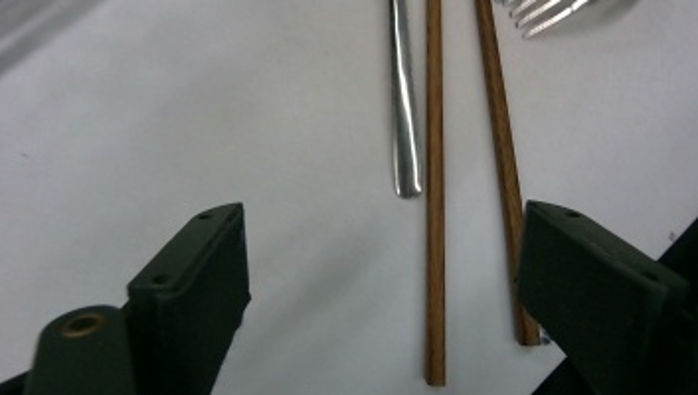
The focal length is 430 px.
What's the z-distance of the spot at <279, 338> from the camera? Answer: Approximately 14.8 cm
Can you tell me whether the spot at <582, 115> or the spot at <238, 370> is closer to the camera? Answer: The spot at <238, 370>
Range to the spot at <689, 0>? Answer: Approximately 18.3 cm
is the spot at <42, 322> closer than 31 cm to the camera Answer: Yes
